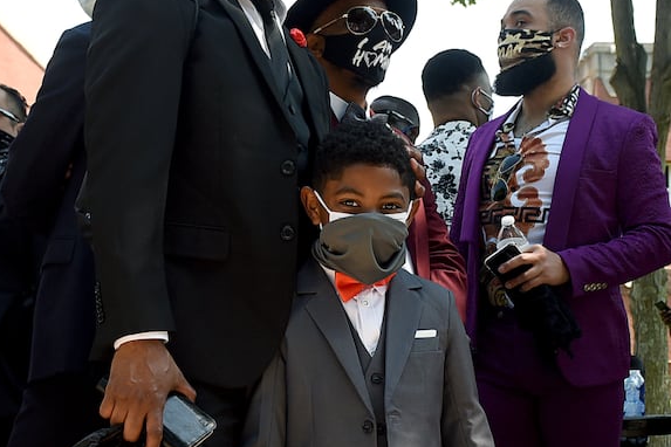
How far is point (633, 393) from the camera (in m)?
6.242
